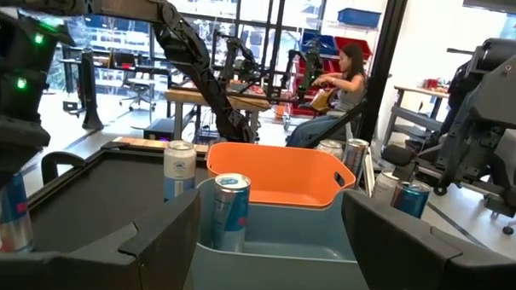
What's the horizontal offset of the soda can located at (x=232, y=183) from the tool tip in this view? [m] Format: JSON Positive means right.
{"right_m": -0.033}
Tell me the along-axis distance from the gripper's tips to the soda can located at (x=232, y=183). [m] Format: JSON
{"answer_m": 0.264}
